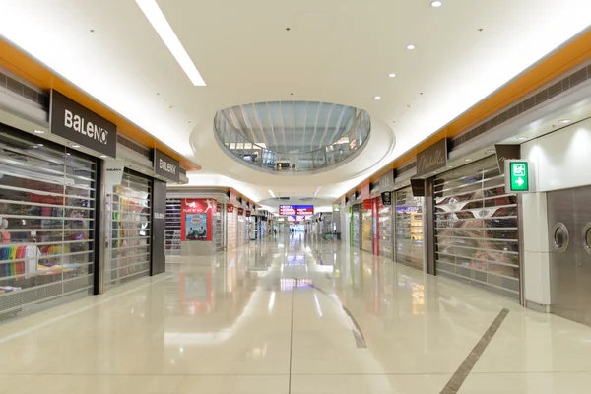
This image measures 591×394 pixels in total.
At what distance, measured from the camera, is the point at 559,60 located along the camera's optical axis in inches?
189

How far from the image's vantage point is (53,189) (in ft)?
23.4

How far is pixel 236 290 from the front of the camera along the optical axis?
8430 mm

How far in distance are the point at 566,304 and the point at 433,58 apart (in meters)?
4.30

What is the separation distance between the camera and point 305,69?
6.23 meters

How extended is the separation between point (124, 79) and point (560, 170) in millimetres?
7258

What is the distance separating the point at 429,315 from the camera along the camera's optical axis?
6.00 m

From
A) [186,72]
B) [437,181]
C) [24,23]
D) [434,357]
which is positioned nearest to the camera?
[434,357]

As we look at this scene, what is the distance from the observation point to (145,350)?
14.2 feet

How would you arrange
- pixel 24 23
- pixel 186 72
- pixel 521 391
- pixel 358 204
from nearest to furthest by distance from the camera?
pixel 521 391 → pixel 24 23 → pixel 186 72 → pixel 358 204

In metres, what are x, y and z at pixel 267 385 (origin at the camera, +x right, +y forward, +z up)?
(-0.24, 3.35, -1.65)

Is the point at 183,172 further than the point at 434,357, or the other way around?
the point at 183,172

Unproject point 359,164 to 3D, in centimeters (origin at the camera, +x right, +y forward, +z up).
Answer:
(251, 1518, 127)

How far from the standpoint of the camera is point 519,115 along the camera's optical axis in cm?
604

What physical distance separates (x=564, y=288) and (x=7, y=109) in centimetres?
839

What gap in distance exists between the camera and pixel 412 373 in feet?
11.9

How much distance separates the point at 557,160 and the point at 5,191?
8680 millimetres

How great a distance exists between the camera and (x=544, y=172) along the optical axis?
20.6 ft

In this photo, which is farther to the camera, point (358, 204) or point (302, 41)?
point (358, 204)

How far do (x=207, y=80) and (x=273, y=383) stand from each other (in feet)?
16.5

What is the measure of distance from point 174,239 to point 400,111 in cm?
1471

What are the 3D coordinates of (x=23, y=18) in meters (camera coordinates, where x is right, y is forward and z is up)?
(-3.33, 4.70, 2.19)

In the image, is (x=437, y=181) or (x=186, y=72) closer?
(x=186, y=72)
